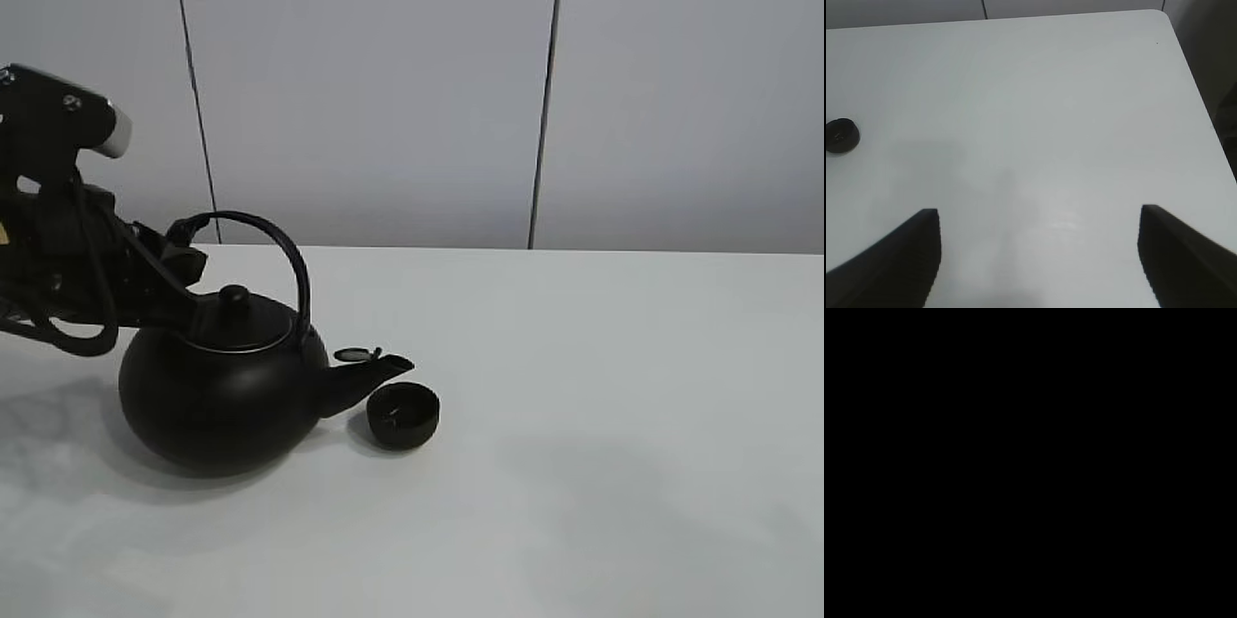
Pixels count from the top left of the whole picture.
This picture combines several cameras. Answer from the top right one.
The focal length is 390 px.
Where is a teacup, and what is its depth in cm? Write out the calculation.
Position in the image: (840, 135)
Edges: (843, 118), (843, 154)
Size in pixels = 154 - 118 = 36 px
Actual size ~ 4.2 cm
Depth = focal length * actual size / size in pixels = 390 * 4.2 / 36 = 45.5 cm
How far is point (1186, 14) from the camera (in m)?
0.677
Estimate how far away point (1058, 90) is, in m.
0.521
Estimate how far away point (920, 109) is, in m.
0.494
